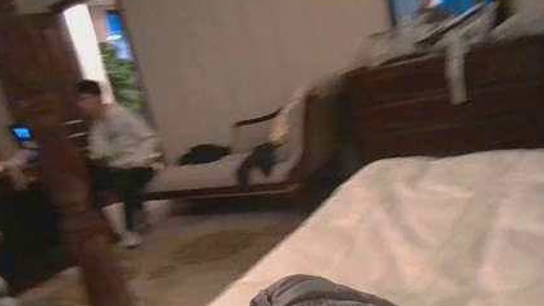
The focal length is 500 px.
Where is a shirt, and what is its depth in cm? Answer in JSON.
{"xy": [123, 140], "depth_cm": 396.8}
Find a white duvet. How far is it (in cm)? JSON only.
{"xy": [519, 255], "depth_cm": 92.1}
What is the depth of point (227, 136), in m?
4.49
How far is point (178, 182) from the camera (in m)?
3.97
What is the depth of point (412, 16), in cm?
332.8
